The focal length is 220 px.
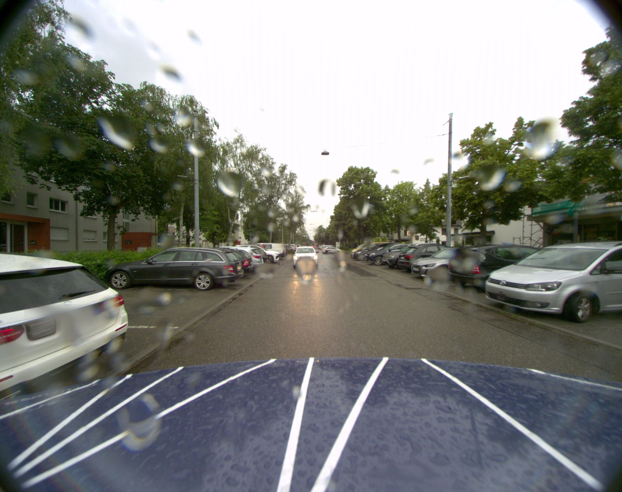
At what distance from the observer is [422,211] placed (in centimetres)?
2744

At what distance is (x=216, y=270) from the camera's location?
24.5 feet

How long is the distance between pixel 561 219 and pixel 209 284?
82.8ft

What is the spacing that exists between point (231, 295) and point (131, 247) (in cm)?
3217

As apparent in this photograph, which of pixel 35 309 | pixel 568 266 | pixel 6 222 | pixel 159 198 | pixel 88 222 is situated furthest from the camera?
pixel 88 222

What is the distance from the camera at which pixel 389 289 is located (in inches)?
336

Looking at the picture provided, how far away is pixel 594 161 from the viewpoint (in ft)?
30.2

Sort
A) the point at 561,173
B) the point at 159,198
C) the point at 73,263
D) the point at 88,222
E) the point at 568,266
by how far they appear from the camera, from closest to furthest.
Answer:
the point at 568,266 → the point at 73,263 → the point at 561,173 → the point at 159,198 → the point at 88,222

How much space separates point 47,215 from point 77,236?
370 cm

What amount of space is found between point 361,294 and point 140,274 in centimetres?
746

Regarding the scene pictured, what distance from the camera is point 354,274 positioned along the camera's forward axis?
12.7m

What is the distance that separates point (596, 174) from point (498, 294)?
10157mm

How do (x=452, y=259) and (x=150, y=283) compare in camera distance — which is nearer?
(x=150, y=283)

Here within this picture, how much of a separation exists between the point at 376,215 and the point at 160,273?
28538 millimetres

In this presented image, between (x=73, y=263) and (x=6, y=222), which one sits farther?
(x=6, y=222)

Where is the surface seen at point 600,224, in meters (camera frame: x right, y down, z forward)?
(22.10, -1.78, 16.73)

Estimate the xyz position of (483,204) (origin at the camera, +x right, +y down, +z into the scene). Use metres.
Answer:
(14.33, -3.68, 18.23)

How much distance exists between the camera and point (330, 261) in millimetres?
22898

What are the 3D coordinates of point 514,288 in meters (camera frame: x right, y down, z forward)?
(4.60, 0.92, 4.98)

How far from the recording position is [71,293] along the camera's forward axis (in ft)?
8.24

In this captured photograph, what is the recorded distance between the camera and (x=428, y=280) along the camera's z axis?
10340 mm

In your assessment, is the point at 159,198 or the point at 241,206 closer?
the point at 159,198

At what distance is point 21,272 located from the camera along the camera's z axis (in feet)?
8.45
